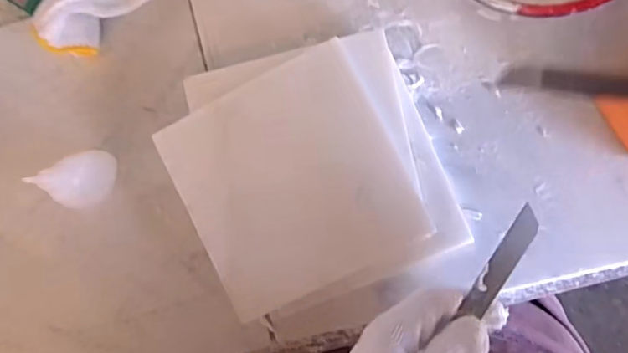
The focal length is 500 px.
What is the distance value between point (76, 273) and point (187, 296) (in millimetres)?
93

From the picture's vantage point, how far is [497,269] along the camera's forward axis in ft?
1.08

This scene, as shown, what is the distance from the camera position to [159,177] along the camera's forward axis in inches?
15.42

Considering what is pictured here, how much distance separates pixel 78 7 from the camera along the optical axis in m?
0.35

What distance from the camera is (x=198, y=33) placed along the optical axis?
0.39m

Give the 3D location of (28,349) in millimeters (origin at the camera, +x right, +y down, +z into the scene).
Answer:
(-234, 142, 408)

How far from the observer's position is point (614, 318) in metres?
1.08

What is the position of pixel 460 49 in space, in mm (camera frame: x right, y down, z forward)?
(109, -94, 369)

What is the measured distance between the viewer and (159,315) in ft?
1.30

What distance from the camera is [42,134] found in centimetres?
40.6

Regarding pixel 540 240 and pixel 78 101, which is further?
pixel 78 101

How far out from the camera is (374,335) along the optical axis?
0.32 metres

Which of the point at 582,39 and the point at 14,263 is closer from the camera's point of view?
the point at 582,39

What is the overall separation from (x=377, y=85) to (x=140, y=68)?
18.9 centimetres

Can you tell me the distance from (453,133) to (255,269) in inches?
6.94

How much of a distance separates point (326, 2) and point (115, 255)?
259 millimetres

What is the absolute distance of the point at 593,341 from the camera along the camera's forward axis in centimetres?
108.7

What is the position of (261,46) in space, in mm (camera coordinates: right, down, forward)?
(-41, -102, 390)

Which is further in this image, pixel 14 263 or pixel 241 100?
pixel 14 263

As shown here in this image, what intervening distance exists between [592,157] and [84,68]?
39.3 centimetres

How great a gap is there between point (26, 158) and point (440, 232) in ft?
1.10
